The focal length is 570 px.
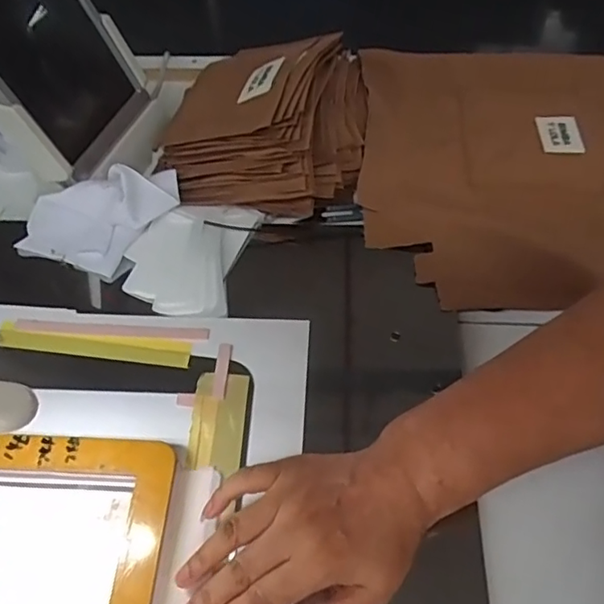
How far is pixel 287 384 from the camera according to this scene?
0.453 metres

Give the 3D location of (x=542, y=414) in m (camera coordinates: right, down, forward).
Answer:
(0.146, 0.069, 0.352)

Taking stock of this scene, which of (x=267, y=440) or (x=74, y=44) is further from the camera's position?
(x=74, y=44)

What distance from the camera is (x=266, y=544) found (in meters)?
0.344

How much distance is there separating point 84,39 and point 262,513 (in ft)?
1.564

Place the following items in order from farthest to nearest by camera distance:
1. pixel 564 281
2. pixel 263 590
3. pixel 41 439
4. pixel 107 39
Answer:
pixel 107 39, pixel 564 281, pixel 41 439, pixel 263 590

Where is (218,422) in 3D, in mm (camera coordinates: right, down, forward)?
(-63, 91, 437)

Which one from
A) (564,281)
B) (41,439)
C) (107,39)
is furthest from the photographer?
(107,39)

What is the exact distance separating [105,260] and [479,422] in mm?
354

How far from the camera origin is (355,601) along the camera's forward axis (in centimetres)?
33.9

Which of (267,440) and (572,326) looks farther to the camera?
(267,440)

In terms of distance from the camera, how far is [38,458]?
0.400 meters

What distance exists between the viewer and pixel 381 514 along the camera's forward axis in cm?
35.5

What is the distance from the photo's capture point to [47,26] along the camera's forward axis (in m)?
0.545

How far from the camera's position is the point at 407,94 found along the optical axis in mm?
672

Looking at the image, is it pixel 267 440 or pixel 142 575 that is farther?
pixel 267 440

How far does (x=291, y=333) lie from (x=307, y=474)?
0.448ft

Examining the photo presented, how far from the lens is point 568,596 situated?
14.74 inches

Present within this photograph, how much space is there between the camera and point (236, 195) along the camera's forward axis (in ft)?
1.751

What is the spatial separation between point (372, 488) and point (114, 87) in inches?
18.85

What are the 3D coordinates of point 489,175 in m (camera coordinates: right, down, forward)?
(0.193, -0.130, 0.589)

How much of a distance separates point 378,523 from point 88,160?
0.513 meters

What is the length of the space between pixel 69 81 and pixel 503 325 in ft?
1.616
